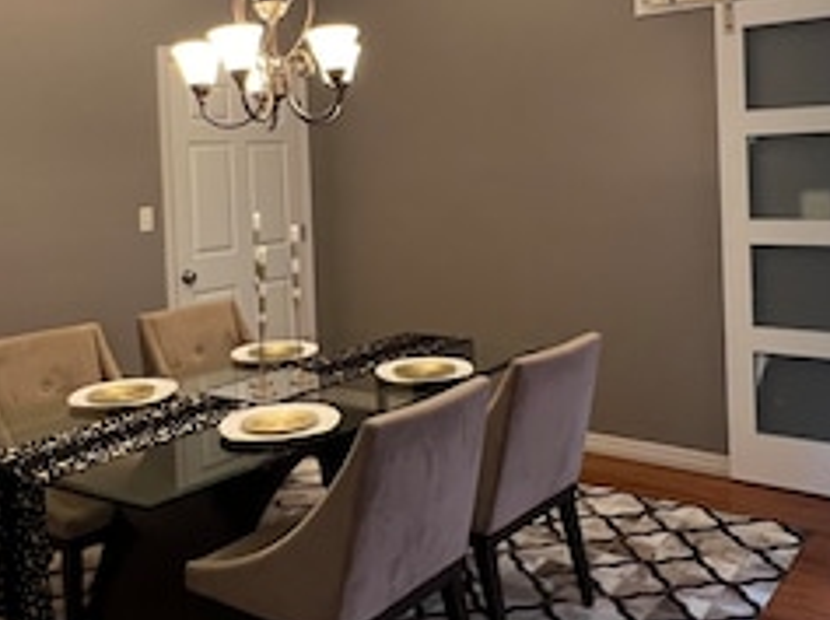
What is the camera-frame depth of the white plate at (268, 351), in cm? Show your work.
Opposite edges: (230, 355), (318, 350)
Real size parallel to the image plane ≈ 31.6 cm
Size in the image = √((318 - 230)² + (355 - 350)²) = 88 px
Focal length ≈ 870 px
Distance from the camera = focal length · real size / size in the image = 870 · 31.6 / 88 = 312.4 cm
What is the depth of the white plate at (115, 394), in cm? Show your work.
Opposite edges: (66, 400), (178, 387)
Real size parallel to the image plane ≈ 33.8 cm
Size in the image = √((178 - 66)² + (400 - 387)²) = 113 px
Distance from the camera = focal length · real size / size in the image = 870 · 33.8 / 113 = 260.2 cm
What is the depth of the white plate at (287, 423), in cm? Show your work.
Opposite edges: (217, 430), (341, 415)
Real size parallel to the image plane ≈ 33.3 cm
Size in the image = √((341 - 217)² + (430 - 415)²) = 125 px
Distance from the camera = focal length · real size / size in the image = 870 · 33.3 / 125 = 231.8 cm
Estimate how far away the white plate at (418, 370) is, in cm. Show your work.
Opposite edges: (373, 372), (474, 372)
Real size parallel to the image plane ≈ 32.7 cm
Size in the image = 474 - 373 = 101 px
Distance from the camera = focal length · real size / size in the image = 870 · 32.7 / 101 = 281.7 cm
